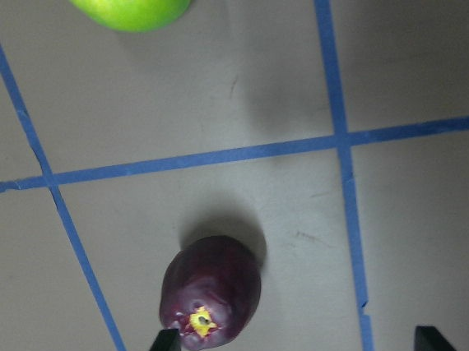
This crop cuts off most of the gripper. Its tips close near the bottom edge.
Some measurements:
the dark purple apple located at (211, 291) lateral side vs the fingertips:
left
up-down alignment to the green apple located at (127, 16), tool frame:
up by 14.9 centimeters
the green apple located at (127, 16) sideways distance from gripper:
left by 8.6 centimeters
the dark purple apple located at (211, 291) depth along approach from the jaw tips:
9.1 centimeters
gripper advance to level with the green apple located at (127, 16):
5.8 centimeters
